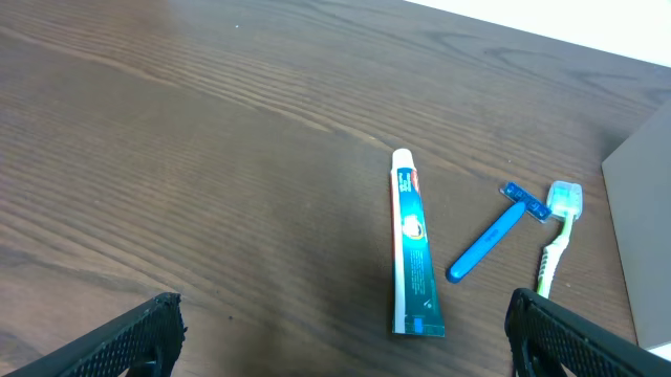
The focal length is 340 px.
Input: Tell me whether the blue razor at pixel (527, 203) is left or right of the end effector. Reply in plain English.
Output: To center on the blue razor at pixel (527, 203), the arm must translate right.
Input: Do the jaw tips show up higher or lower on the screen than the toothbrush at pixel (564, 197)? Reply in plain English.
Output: The jaw tips are lower in the photo.
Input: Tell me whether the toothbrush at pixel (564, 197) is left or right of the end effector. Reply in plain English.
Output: To center on the toothbrush at pixel (564, 197), the arm must translate right.
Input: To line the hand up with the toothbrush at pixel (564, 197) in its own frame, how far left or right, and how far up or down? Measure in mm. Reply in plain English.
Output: To center the toothbrush at pixel (564, 197) on the tool axis, the gripper moves 189 millimetres right and 57 millimetres down.
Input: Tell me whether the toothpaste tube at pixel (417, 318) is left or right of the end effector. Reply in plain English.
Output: To center on the toothpaste tube at pixel (417, 318), the arm must translate right.
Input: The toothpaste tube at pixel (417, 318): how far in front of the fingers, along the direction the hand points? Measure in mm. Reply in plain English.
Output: In the pointing direction, the distance still to close between the jaws and the toothpaste tube at pixel (417, 318) is 82 millimetres.
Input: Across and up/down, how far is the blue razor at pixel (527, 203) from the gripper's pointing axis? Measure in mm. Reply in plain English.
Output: The alignment correction needed for the blue razor at pixel (527, 203) in gripper coordinates is 157 millimetres right and 61 millimetres down.
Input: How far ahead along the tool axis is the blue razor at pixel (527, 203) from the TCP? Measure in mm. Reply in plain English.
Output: Measured along the approach axis, the fingertips are short of the blue razor at pixel (527, 203) by 175 millimetres.
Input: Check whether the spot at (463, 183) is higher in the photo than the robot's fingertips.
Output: Yes.
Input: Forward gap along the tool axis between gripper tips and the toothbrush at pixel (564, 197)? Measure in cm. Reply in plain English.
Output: In the gripper's forward direction, the gap from the tips to the toothbrush at pixel (564, 197) measures 17.9 centimetres.
